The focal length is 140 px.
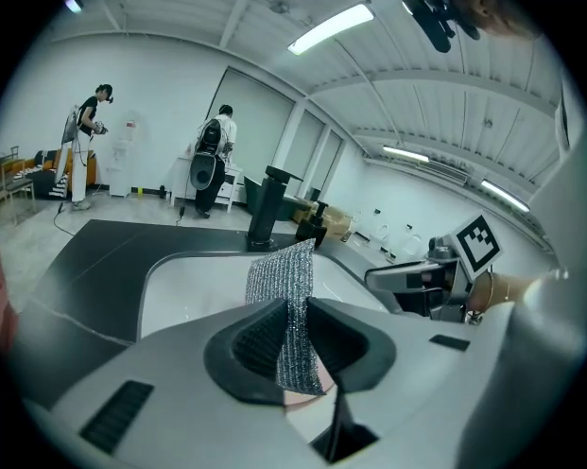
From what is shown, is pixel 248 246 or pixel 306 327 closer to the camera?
pixel 306 327

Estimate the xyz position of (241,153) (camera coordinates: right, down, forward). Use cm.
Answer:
(-105.4, -163.4, 255.2)

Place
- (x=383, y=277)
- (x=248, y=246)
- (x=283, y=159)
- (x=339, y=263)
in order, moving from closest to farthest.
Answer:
(x=383, y=277) → (x=248, y=246) → (x=339, y=263) → (x=283, y=159)

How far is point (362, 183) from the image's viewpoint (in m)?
4.416

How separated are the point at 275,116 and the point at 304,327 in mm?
3516

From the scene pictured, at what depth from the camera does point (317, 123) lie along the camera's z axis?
2.981 metres

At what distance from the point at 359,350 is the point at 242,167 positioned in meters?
3.218

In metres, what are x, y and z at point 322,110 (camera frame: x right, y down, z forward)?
(0.701, -2.970, 2.706)

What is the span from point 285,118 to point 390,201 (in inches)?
143.17

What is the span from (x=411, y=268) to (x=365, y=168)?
5357mm

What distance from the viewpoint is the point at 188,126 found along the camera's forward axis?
169.6 centimetres

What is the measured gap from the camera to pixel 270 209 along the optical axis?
306mm

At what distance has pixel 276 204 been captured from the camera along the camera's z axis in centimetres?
30.8

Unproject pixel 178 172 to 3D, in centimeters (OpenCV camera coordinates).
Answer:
(-168.6, -89.6, 164.5)

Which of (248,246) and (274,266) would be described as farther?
(248,246)

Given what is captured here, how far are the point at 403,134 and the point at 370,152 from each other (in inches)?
67.85

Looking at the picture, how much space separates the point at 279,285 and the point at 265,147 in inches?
129.86

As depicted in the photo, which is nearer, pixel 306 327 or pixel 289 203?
pixel 306 327

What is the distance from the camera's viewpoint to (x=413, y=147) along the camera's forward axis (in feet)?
7.667

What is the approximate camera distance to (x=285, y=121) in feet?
8.643

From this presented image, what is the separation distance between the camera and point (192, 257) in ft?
0.756

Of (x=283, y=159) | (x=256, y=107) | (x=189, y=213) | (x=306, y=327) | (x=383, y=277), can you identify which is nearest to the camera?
(x=306, y=327)

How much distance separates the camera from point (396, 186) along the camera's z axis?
141.68 inches
